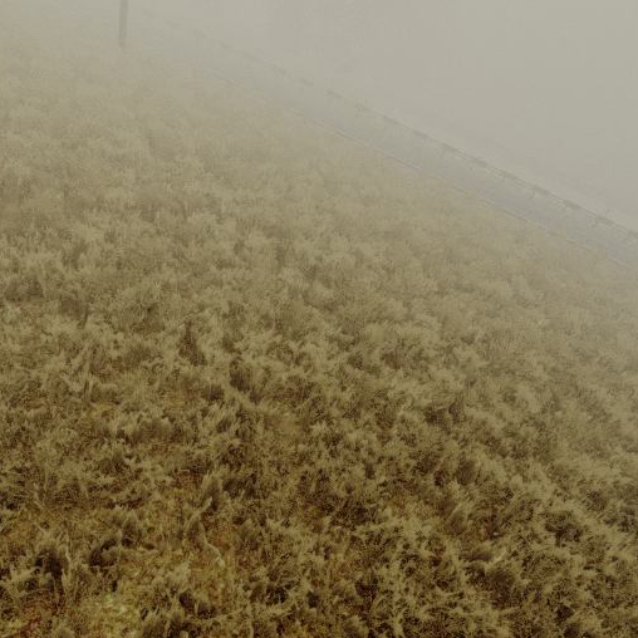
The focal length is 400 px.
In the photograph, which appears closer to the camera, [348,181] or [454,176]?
[348,181]

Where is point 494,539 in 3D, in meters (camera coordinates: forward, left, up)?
(4.16, -1.83, -2.31)

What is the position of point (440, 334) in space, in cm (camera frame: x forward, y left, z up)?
(707, -210, -29)

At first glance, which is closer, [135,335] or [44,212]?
[135,335]

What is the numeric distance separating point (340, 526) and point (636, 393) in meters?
6.98

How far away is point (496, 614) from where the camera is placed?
10.2 ft

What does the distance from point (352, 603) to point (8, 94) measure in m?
10.5

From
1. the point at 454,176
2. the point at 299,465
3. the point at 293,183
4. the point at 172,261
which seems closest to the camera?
the point at 299,465

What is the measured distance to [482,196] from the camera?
65.1 ft

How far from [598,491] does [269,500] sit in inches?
180

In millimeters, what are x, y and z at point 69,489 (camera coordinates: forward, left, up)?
(2884, 1874, -1280)

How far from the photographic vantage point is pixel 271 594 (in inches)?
122

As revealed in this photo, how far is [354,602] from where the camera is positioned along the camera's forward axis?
3211mm

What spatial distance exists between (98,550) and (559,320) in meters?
10.2

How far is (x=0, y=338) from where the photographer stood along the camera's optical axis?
3.68 metres

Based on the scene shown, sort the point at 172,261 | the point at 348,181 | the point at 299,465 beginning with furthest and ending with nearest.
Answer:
the point at 348,181
the point at 172,261
the point at 299,465

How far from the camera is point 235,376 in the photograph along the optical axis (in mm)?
4782

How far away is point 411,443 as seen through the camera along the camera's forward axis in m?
4.73

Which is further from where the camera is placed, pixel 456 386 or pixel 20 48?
pixel 20 48

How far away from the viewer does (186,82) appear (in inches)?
633
